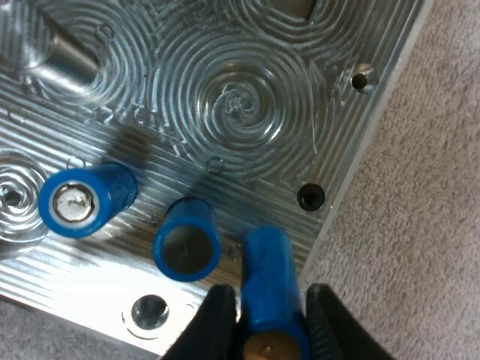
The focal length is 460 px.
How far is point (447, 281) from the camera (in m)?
0.235
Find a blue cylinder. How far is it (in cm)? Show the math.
Location: (79, 199)
Edge pixels: (83, 168), (93, 232)
Size in the image = √((93 - 83)² + (232 - 168)²) = 65 px
Real size ≈ 1.7 cm
Depth = focal length × real size / size in the image = 460 × 1.7 / 65 = 12.0 cm
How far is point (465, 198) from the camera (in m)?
0.231
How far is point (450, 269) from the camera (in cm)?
23.4
